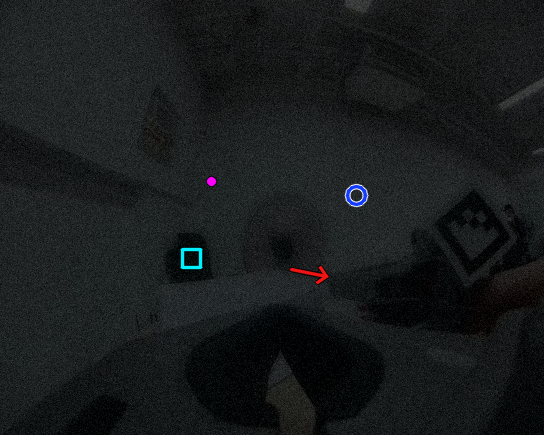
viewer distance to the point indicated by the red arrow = 1.7 m
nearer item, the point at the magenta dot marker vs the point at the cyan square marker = the point at the cyan square marker
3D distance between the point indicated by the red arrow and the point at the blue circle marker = 1.0 m
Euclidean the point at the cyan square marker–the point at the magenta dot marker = 0.8 m
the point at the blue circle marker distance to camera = 1.8 m
